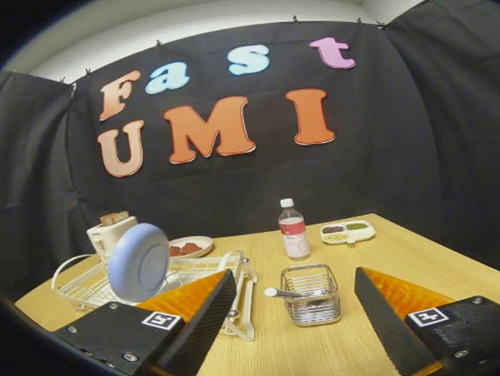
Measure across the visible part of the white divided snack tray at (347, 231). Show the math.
True size ≈ 16.1 cm
Opposite edges: (320, 237), (374, 228)
Size in the image = √((374 − 320)² + (237 − 228)²) = 55 px
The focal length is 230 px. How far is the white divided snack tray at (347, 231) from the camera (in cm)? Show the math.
Distance from the camera = focal length × true size / size in the image = 230 × 16.1 / 55 = 67.3 cm
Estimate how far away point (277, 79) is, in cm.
81.6
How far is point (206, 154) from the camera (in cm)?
83.2
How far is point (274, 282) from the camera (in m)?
0.459
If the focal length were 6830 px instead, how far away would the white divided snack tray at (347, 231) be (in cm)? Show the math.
Distance from the camera = focal length × true size / size in the image = 6830 × 16.1 / 55 = 1999.3 cm
